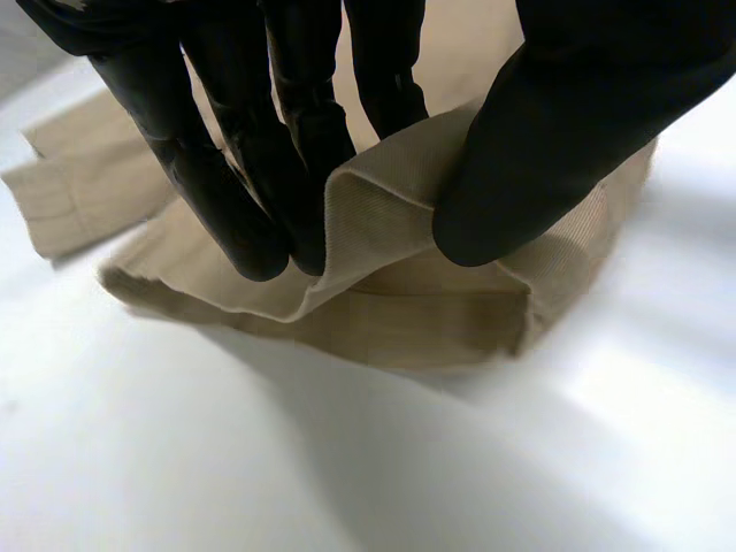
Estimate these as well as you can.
Query: I'd like to know how much farther point (357, 443) is than point (570, 503) from where the camera is.
(A) 1.4 inches
(B) 2.4 inches
Result: A
Query: Less than 4 inches between the lens and point (406, 376)?
(A) Yes
(B) No
Result: B
Query: Checking: how far is point (579, 472) from my camera right now?
(A) 8.3 inches
(B) 3.9 inches
Result: A
Query: In the actual world, point (404, 489) is how far from point (574, 464)?
(A) 5.3 inches
(B) 3.3 inches
Result: B
Query: Work out how far point (357, 443) is from point (406, 376).
(A) 1.8 inches
(B) 1.1 inches
(C) 2.9 inches
Result: A
Query: What's the z-distance of point (404, 489) from the camera?
(A) 2.1 inches
(B) 3.4 inches
(C) 8.8 inches
(D) 5.5 inches
Result: C
Query: Give me the range from the camera to point (574, 464).
(A) 5.0 inches
(B) 8.4 inches
Result: B
Query: What's the range from the camera to point (315, 503)?
(A) 14.7 inches
(B) 3.4 inches
(C) 5.6 inches
(D) 9.1 inches
Result: D
